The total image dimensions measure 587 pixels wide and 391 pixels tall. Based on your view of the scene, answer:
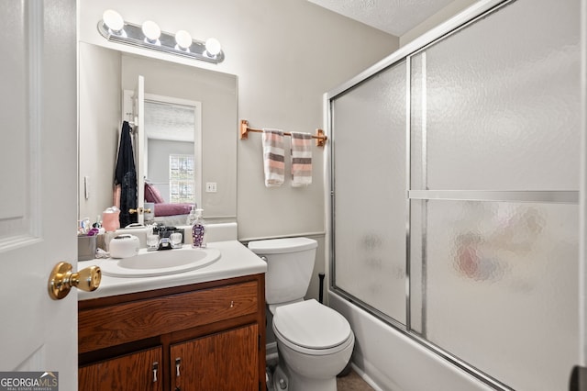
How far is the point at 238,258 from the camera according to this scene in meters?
1.25

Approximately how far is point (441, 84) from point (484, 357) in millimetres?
1168

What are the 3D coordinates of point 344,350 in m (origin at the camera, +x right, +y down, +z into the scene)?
(0.24, 0.73, 1.20)

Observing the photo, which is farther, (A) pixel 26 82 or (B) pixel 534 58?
(B) pixel 534 58

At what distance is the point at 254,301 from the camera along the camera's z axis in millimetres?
1158

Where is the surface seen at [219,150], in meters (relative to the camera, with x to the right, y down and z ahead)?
(-0.47, -0.29, 1.63)

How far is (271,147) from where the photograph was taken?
1716 millimetres

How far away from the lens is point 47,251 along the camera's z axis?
0.45m

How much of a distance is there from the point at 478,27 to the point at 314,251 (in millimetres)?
1367

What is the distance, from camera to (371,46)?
2221 millimetres

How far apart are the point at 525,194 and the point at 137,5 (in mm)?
2094

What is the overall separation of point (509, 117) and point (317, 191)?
1.24 meters

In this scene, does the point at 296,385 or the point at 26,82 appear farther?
the point at 296,385

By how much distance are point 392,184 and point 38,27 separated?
1416mm

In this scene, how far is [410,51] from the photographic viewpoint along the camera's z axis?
4.20ft

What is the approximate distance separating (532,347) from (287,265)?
111 cm

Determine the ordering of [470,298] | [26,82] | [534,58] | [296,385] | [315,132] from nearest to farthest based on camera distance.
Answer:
[26,82], [534,58], [470,298], [296,385], [315,132]

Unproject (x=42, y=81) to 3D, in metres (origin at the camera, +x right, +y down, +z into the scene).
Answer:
(-0.43, -0.20, 0.44)

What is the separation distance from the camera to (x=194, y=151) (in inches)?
62.1

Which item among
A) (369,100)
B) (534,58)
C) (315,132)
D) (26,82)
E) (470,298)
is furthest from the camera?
(315,132)

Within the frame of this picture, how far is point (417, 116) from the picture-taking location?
1.27 metres

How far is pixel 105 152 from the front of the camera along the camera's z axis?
1.37 m

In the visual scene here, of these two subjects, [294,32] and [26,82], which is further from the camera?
[294,32]
